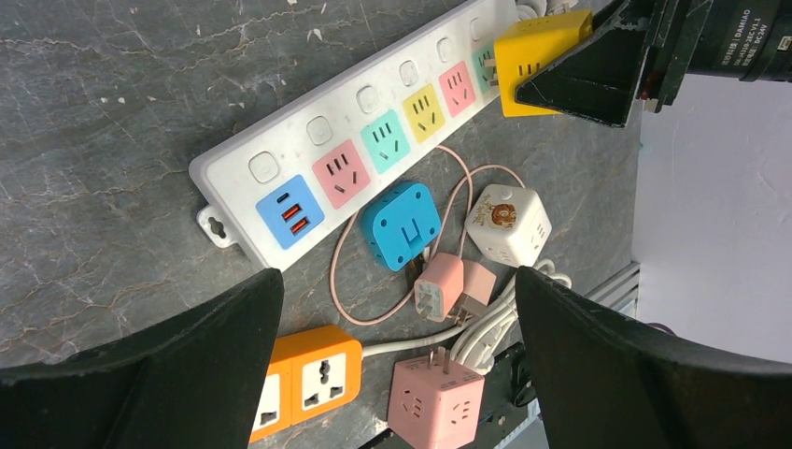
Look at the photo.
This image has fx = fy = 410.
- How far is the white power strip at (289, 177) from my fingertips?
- 11.8 cm.
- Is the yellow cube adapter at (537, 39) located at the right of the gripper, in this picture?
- Yes.
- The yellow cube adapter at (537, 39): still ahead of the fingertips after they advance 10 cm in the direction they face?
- Yes.
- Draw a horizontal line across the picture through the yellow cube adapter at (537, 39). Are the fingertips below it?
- Yes.
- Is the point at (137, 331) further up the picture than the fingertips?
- No.
